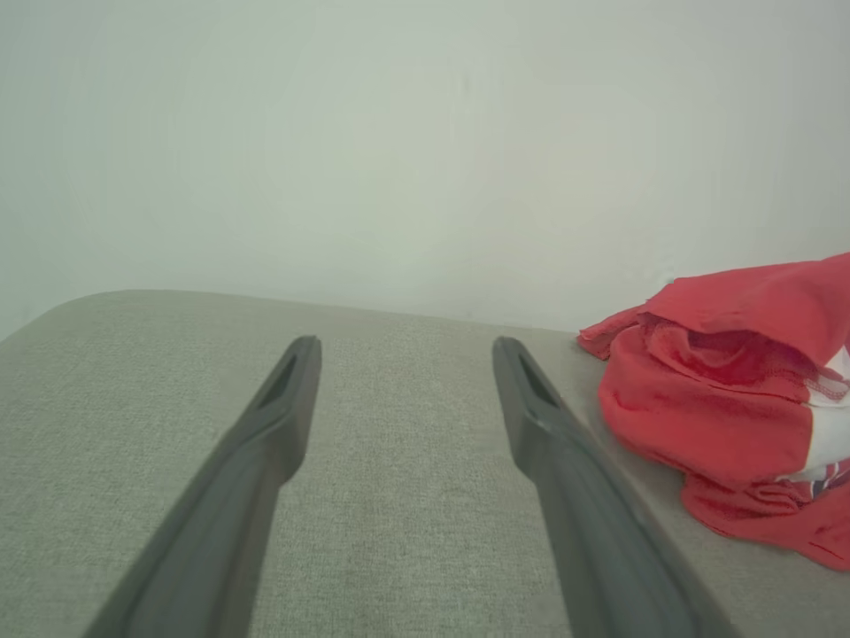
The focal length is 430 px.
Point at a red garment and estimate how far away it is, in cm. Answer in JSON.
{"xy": [758, 377], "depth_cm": 24.8}
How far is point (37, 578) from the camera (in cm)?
18.6
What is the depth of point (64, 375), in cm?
31.3
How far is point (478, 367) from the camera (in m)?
0.377
